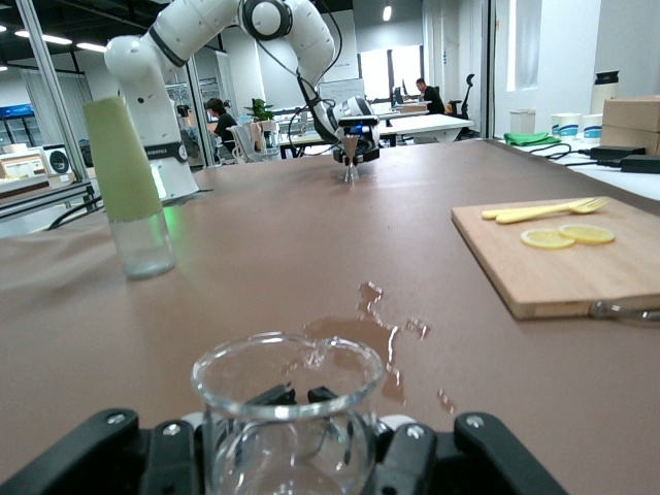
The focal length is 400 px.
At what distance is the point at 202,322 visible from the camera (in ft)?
1.343

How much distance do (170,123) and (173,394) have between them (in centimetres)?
87.9

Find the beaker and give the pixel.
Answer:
[287, 407]

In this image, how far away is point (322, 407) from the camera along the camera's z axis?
127 millimetres

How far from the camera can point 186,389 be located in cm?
30.9

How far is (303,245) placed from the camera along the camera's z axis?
602 mm

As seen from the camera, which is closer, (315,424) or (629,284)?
(315,424)

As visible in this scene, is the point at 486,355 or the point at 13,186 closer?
the point at 486,355

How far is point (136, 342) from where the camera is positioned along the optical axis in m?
0.385

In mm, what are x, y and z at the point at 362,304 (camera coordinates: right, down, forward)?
(30, 57, 408)

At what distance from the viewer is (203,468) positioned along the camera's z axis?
121mm

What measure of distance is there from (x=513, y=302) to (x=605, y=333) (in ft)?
0.236

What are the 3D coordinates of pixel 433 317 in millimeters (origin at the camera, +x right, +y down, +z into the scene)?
(94, 63, 371)

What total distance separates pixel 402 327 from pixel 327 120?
0.836 meters

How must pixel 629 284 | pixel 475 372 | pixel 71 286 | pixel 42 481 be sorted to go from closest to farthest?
1. pixel 42 481
2. pixel 475 372
3. pixel 629 284
4. pixel 71 286

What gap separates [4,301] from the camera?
519 mm

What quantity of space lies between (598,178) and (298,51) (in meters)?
0.755

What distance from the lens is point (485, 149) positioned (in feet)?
4.439
